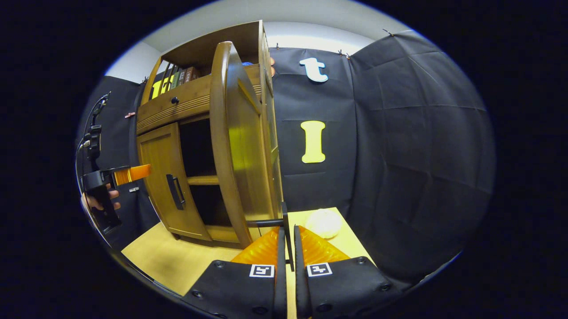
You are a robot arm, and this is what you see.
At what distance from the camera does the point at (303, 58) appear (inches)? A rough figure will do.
From the viewpoint of this photo, the point at (303, 58) is 35 inches away.

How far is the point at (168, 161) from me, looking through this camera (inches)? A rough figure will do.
From the look of it, the point at (168, 161) is 14 inches from the camera.

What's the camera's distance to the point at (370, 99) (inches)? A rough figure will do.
From the look of it, the point at (370, 99) is 32 inches from the camera.

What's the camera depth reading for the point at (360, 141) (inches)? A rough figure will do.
The estimated depth of the point at (360, 141) from the camera is 40 inches.

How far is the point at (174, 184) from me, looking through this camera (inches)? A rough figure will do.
Looking through the camera, the point at (174, 184) is about 14 inches away.

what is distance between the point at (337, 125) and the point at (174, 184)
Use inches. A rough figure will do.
The actual distance between the point at (337, 125) and the point at (174, 184) is close to 43 inches.

